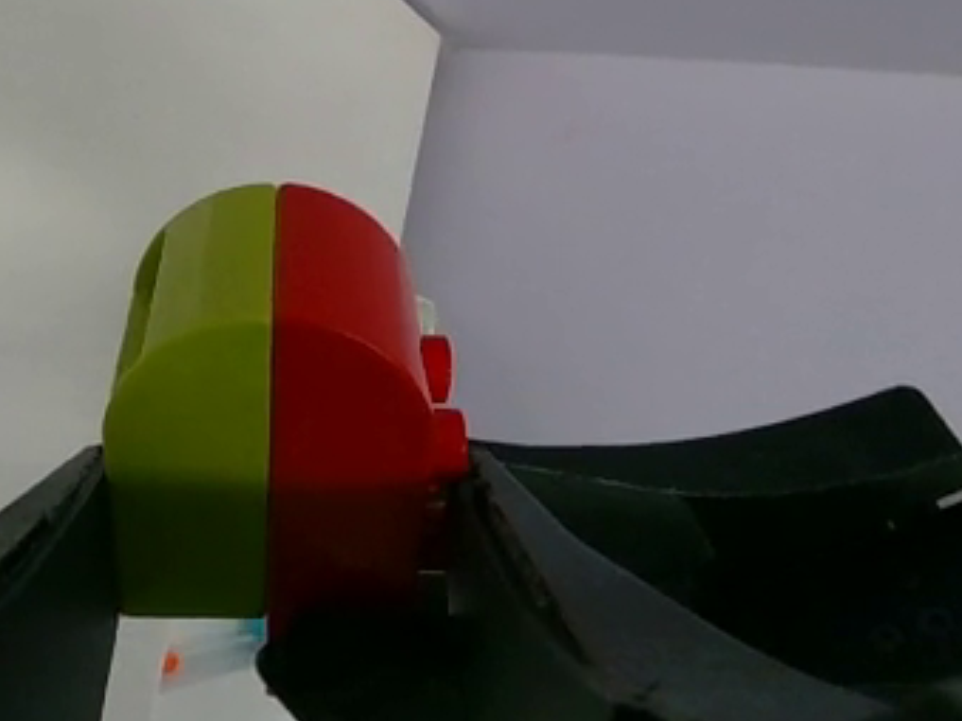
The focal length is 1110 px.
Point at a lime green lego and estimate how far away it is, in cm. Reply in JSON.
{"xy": [191, 395], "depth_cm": 12.2}
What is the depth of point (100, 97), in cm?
53.2
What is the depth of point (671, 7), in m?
0.715
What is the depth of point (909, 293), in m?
0.727
